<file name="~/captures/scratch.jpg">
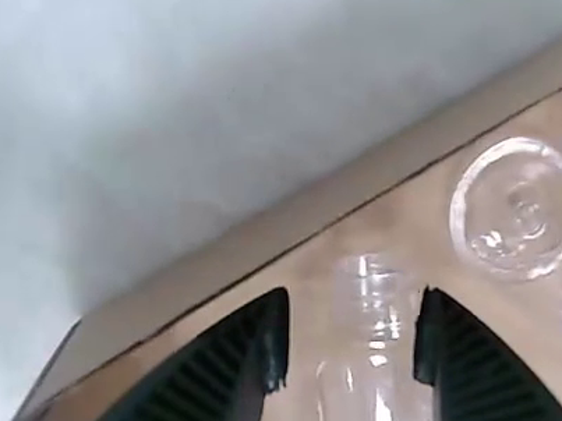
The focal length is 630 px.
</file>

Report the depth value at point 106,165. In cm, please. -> approximately 16.1 centimeters
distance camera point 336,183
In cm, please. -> approximately 15.1 centimeters
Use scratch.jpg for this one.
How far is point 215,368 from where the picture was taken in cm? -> approximately 11.5 centimeters
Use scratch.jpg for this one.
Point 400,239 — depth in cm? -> approximately 17.1 centimeters
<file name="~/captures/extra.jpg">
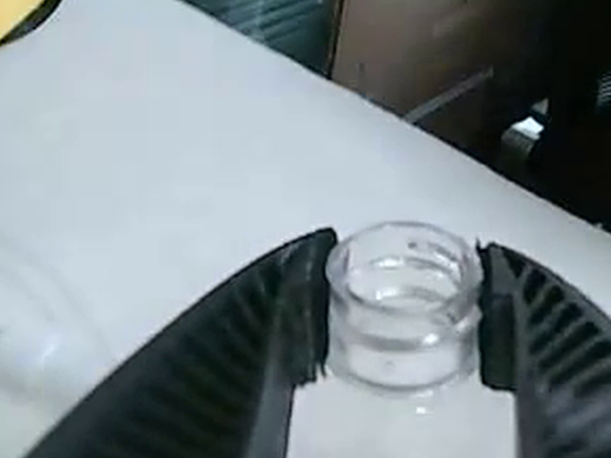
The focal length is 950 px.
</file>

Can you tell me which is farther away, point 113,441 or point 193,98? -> point 193,98
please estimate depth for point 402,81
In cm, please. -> approximately 132.5 centimeters
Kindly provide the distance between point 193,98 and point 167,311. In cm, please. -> approximately 16.7 centimeters
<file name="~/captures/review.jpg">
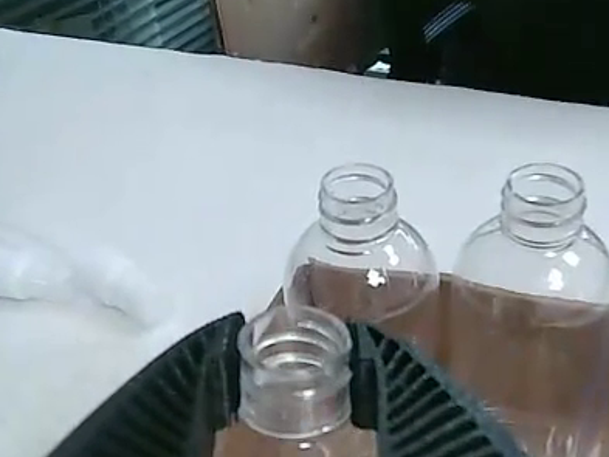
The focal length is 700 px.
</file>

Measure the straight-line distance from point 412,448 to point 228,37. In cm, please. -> approximately 106.8 centimeters
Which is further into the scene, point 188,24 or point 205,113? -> point 188,24
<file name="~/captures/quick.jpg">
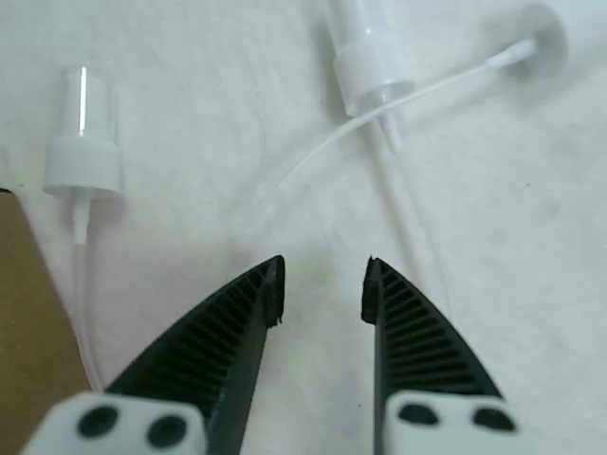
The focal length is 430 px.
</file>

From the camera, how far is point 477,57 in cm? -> approximately 15.2 centimeters
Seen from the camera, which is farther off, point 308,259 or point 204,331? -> point 308,259
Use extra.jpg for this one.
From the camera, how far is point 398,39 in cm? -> approximately 126.0 centimeters
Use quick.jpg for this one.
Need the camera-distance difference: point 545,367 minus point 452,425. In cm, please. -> approximately 7.1 centimeters
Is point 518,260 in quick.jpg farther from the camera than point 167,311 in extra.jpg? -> nope
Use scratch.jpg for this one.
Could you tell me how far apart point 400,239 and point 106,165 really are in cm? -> approximately 7.9 centimeters
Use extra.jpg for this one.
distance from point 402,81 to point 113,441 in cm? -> approximately 125.8 centimeters
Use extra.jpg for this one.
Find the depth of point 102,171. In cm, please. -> approximately 47.7 centimeters
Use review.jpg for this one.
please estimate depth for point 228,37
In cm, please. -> approximately 110.6 centimeters
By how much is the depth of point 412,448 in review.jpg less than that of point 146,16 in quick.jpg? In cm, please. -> 6.5 centimeters
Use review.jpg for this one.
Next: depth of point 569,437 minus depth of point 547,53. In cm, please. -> approximately -35.4 centimeters
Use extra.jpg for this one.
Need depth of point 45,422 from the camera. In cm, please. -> approximately 36.1 centimeters
